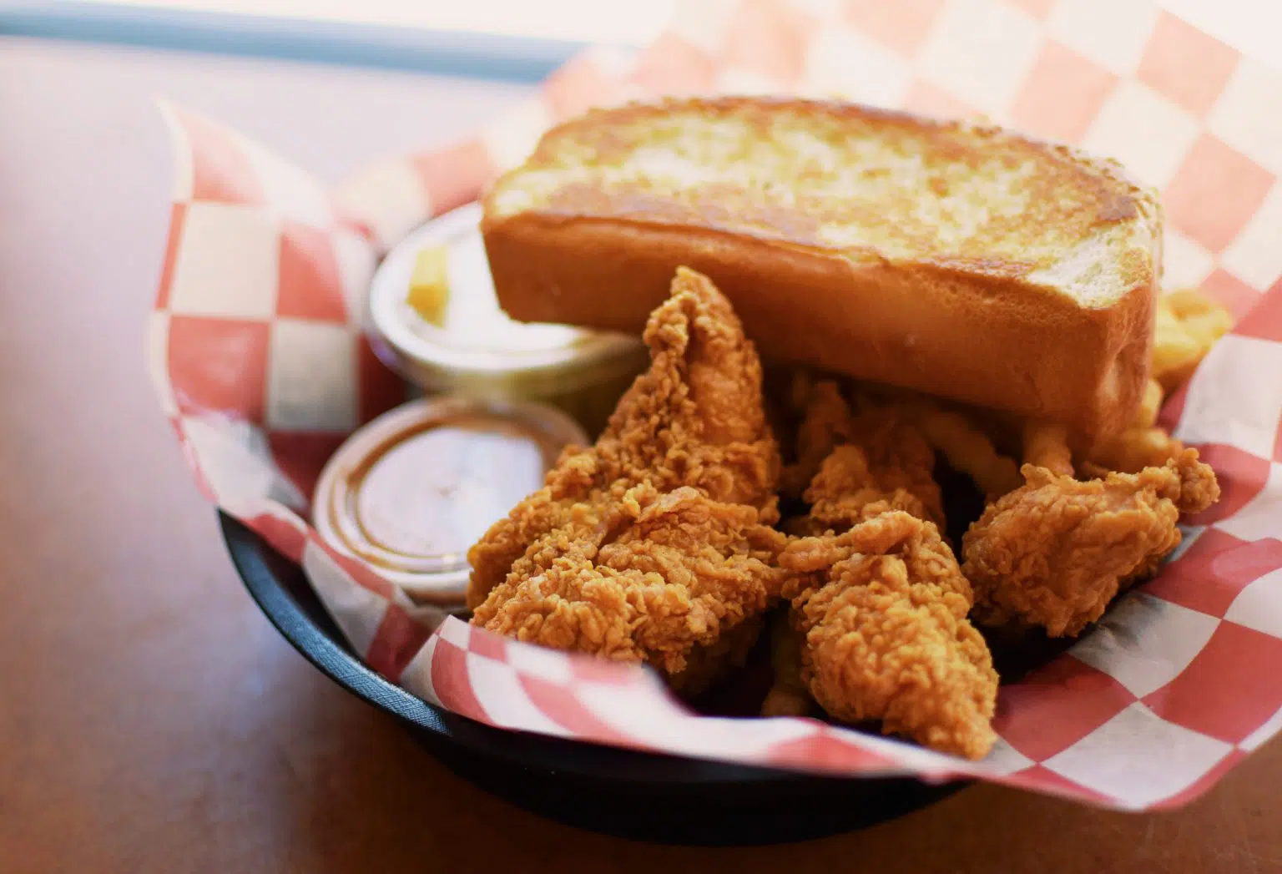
As seen in the photo, which lies farther from the camera: the fried chicken tender at pixel (653, 510) or pixel (274, 267)?
pixel (274, 267)
Tell me the distance from the viewpoint to pixel (591, 371).
0.322 metres
depth from camera for the french fry at pixel (786, 672)
0.248 metres
At what distance from the camera does the thick slice of toast appear?
0.273 metres
distance camera the brown dipping sauce
0.303 metres
What's the depth of pixel (212, 193) in this frame?
0.322 metres
